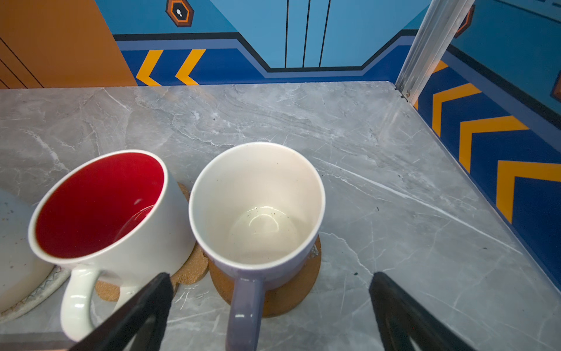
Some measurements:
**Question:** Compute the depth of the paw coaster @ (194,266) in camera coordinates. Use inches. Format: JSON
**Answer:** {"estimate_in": 7.4}

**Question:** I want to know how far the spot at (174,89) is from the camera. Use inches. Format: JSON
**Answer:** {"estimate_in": 15.5}

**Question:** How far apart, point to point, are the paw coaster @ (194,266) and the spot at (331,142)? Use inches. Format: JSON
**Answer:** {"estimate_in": 9.2}

